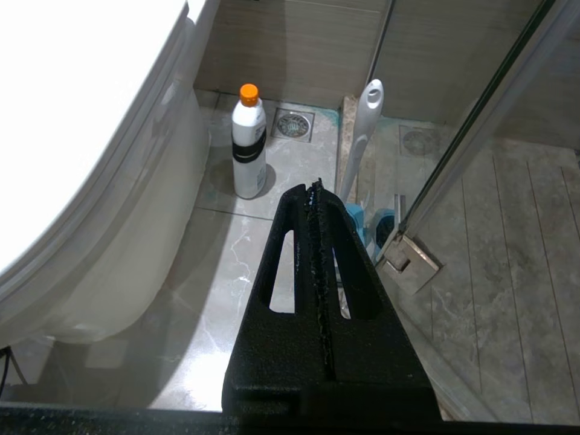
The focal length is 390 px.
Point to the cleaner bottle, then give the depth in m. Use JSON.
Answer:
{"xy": [248, 142], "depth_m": 0.676}

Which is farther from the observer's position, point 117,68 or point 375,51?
point 375,51

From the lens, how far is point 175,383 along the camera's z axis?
2.079 ft

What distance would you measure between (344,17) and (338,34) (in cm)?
3.7

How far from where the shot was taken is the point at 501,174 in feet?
1.051

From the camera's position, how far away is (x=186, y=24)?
1.556 ft

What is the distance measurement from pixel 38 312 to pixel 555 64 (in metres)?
0.463

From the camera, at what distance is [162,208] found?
25.71 inches

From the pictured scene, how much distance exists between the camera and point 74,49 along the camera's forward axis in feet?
1.336

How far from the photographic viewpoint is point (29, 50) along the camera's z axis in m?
0.403

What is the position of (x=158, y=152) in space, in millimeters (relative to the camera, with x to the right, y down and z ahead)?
(-156, -77, 450)

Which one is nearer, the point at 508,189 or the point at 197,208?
the point at 508,189

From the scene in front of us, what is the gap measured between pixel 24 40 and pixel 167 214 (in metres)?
0.339

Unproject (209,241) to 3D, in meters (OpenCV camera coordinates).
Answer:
(-0.160, 0.046, 0.753)

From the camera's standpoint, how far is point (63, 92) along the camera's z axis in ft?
1.218

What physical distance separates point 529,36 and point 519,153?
0.086 meters

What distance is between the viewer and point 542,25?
0.802ft
